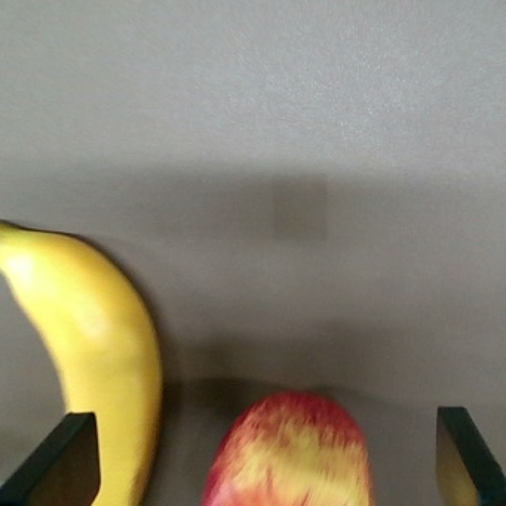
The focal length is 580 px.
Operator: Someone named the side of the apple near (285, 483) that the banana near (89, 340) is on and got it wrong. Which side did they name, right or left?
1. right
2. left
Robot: 1.
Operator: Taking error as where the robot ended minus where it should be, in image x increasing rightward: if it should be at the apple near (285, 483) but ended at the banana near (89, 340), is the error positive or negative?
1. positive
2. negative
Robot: 2.
